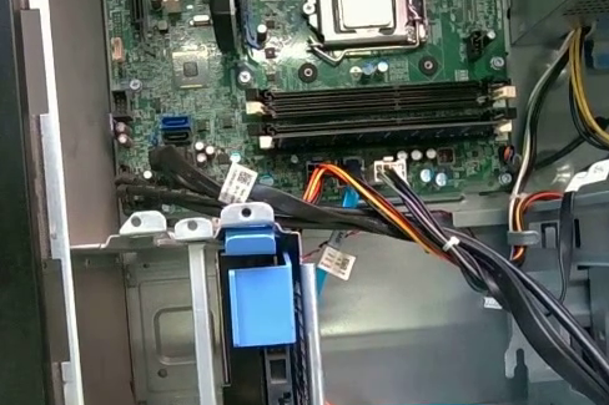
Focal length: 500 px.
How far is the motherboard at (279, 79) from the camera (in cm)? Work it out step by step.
Actual size ≈ 24.2 cm
Edges: (110, 79), (506, 79)
Size in pixels = 506 - 110 = 396 px
Depth = focal length × actual size / size in pixels = 500 × 24.2 / 396 = 30.6 cm
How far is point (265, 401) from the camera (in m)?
0.171
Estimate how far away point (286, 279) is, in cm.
16.5
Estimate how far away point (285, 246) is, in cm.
17.4
